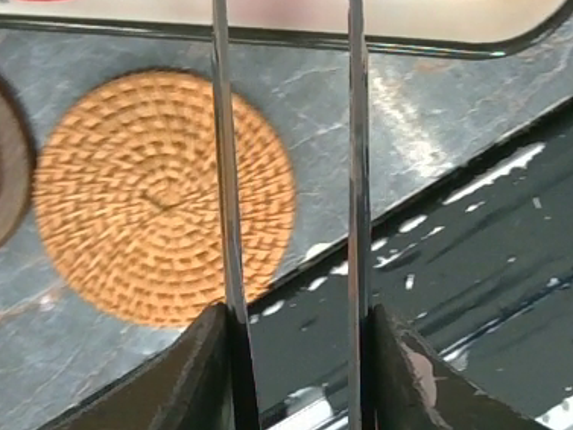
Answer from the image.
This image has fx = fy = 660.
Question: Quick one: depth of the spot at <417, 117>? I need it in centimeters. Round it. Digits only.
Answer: 26

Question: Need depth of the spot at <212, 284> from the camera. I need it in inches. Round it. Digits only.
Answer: 10

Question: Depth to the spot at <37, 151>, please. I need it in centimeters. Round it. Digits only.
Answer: 25

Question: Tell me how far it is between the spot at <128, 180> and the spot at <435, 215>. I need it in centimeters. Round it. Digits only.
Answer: 12

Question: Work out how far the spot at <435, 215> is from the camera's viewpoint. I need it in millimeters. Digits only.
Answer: 267

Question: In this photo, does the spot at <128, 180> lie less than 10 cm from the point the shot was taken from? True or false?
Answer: false

